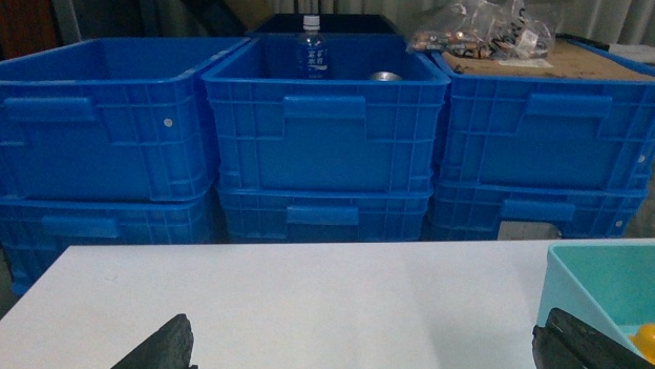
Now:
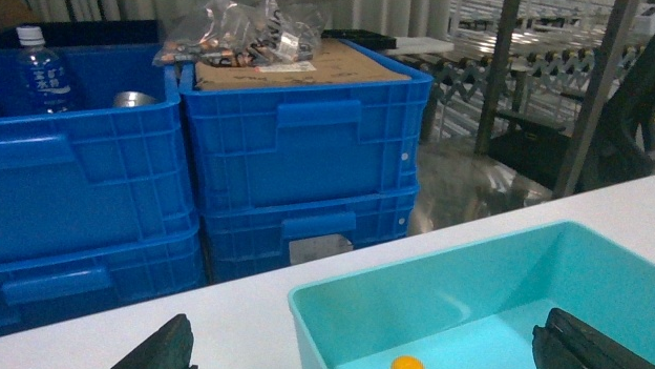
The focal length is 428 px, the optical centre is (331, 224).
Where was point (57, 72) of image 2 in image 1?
[323, 52]
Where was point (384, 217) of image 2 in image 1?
[603, 215]
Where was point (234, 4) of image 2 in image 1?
[484, 2]
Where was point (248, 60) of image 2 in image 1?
[488, 53]
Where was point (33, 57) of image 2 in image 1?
[308, 39]
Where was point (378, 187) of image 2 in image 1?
[604, 185]
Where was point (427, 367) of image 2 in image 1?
out of view
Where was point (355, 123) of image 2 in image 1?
[599, 118]
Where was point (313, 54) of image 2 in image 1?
[548, 52]
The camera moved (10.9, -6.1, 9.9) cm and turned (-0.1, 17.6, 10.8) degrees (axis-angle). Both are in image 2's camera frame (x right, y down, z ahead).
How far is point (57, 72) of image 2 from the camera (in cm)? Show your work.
Same point in image 1: (323, 52)
Lens distortion: small
Without the rotation = (323, 52) rotated by (0.1, -17.6, -10.8) degrees = (152, 57)
Shift in x = 152 − 57 = 95 px
Pixels from centre = 152 − 331 = -179 px
Depth = (focal length × move right − pixels from centre × move ahead) / shift = (428 × 10.9 − (-179) × 9.9) / 95 = (4665.2 − (-1772.1)) / 95 = 6437.3 / 95 = 67.8 cm
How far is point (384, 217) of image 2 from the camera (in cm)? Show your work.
Same point in image 1: (603, 215)
Lens distortion: small
Without the rotation = (603, 215) rotated by (0.1, -17.6, -10.8) degrees = (440, 182)
Shift in x = 440 − 384 = 56 px
Pixels from centre = 440 − 331 = 109 px
Depth = (focal length × move right − pixels from centre × move ahead) / shift = (428 × 10.9 − 109 × 9.9) / 56 = (4665.2 − 1079.1) / 56 = 3586.1 / 56 = 64.0 cm
